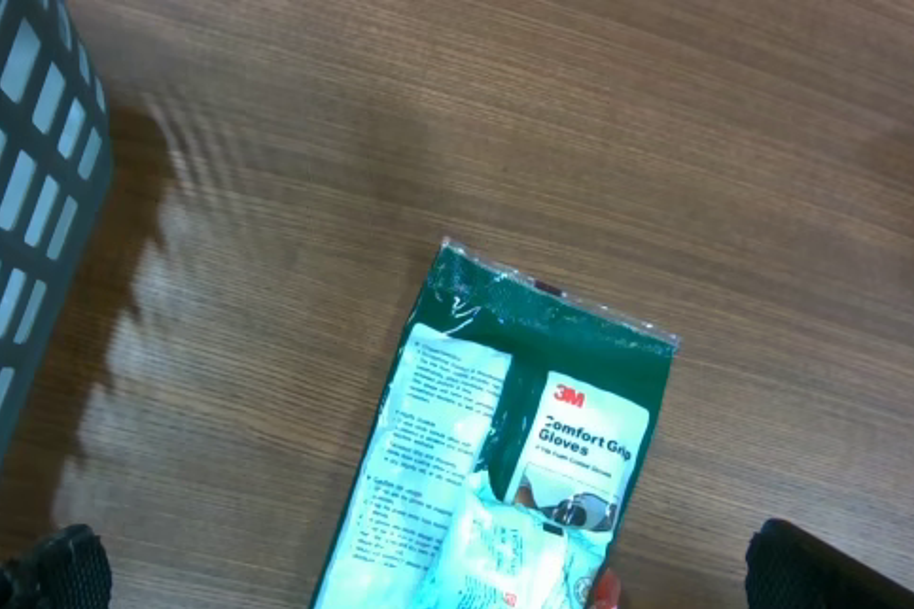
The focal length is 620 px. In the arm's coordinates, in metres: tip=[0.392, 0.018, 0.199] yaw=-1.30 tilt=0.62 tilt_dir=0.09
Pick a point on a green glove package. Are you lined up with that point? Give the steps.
Green glove package: at (527, 381)
Spot straight below the gripper: (375, 474)
Error right in the image ≈ 0.073 m
Error up in the image ≈ 0.045 m
Image right, in the arm's axes = (cos(yaw), sin(yaw)) = (cos(-1.30), sin(-1.30)) = (0.267, -0.964)
Image up, in the arm's axes = (-sin(yaw), cos(yaw)) = (0.964, 0.267)
Move = error right · image right + error up · image up = 0.073 · (0.267, -0.964) + 0.045 · (0.964, 0.267) = (0.063, -0.058) m
Goal = tip + move = (0.392, 0.018) + (0.063, -0.058) = (0.455, -0.040) m
Distance to move = √(0.063² + (-0.058)²) = 0.086 m
Lined up (within 0.02 m)? 0.086 ≥ 0.02, so no
